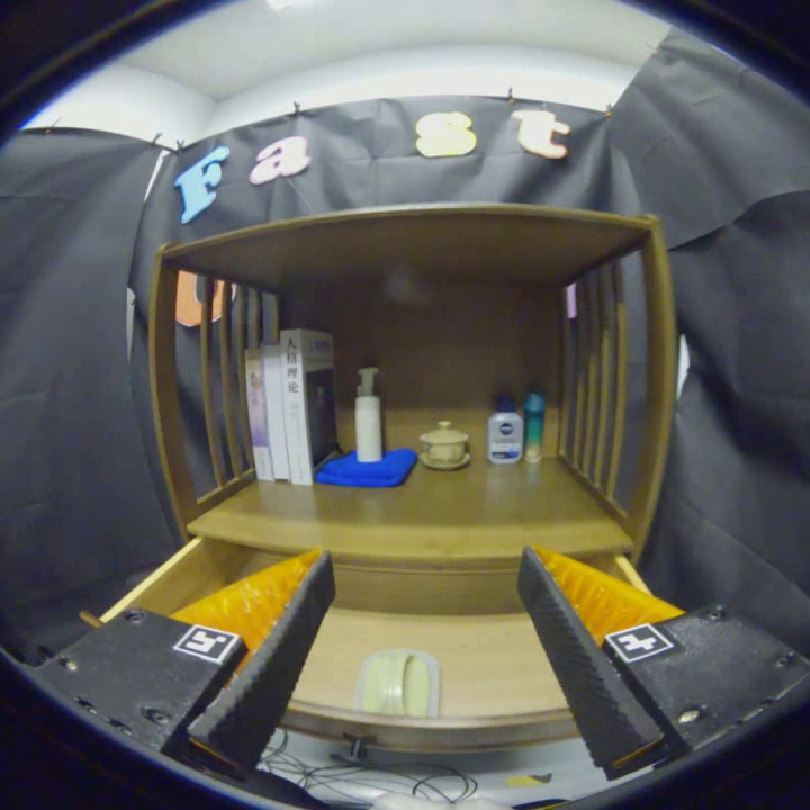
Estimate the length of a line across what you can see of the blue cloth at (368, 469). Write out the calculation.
Actual span ≈ 16.2 cm
Opposite edges: (316, 474), (413, 466)
Span in pixels = √((413 − 316)² + (474 − 466)²) = 97 px
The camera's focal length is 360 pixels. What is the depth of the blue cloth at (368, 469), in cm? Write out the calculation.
Distance = focal length × actual span / span in pixels = 360 × 16.2 / 97 = 60.1 cm
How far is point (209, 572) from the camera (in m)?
0.346
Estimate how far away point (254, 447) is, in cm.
54.1
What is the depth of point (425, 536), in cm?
37.6
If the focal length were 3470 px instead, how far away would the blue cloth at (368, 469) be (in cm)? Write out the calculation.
Distance = focal length × actual span / span in pixels = 3470 × 16.2 / 97 = 579.5 cm
